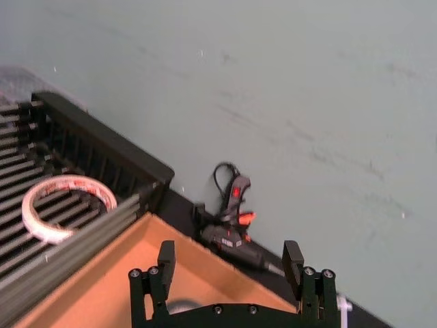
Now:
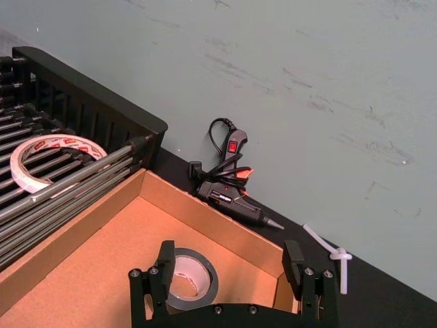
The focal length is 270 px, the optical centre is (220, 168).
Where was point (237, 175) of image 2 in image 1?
[240, 220]
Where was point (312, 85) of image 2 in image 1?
[314, 138]
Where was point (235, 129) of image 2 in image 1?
[239, 174]
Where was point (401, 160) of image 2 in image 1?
[400, 213]
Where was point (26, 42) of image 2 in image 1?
[43, 81]
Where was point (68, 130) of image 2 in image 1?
[78, 169]
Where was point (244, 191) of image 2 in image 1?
[246, 236]
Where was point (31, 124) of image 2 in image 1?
[43, 164]
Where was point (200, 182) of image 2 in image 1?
[203, 226]
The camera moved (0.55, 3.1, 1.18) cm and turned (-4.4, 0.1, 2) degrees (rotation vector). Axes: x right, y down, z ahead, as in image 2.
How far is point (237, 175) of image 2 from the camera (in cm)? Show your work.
In image 1: (240, 220)
Lens distortion: small
Without the rotation = (240, 220) rotated by (4.4, -0.1, -2) degrees = (241, 198)
Disparity in y = 198 - 175 = 23 px
Pixels from centre = 198 - 168 = 30 px
Depth = (focal length * move down - pixels from centre * move ahead) / disparity = (270 * 3.1 - 30 * 1.18) / 23 = (837 - 35.4) / 23 = 801.6 / 23 = 34.9 cm
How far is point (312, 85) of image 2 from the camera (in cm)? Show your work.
In image 1: (314, 138)
Lens distortion: small
Without the rotation = (314, 138) rotated by (4.4, -0.1, -2) degrees = (313, 114)
Disparity in y = 114 - 85 = 29 px
Pixels from centre = 114 - 168 = -54 px
Depth = (focal length * move down - pixels from centre * move ahead) / disparity = (270 * 3.1 - (-54) * 1.18) / 29 = (837 - (-63.72)) / 29 = 900.72 / 29 = 31.1 cm
